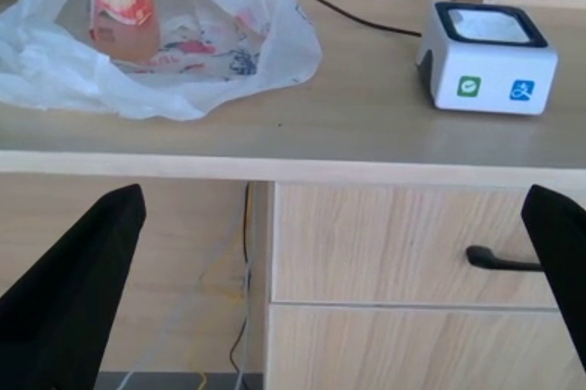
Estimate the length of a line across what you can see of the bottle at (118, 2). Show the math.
True size ~ 5.6 cm
Edges: (91, 4), (153, 0)
Size in pixels = sqrt((153 - 91)**2 + (4 - 0)**2) = 62 px
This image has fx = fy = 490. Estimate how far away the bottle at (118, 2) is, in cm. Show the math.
Distance from the camera = focal length * true size / size in pixels = 490 * 5.6 / 62 = 44.3 cm
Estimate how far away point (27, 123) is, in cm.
36.4
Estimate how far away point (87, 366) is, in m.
0.093
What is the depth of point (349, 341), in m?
0.462
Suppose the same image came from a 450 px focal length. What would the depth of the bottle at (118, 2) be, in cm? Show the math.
Distance from the camera = focal length * true size / size in pixels = 450 * 5.6 / 62 = 40.6 cm
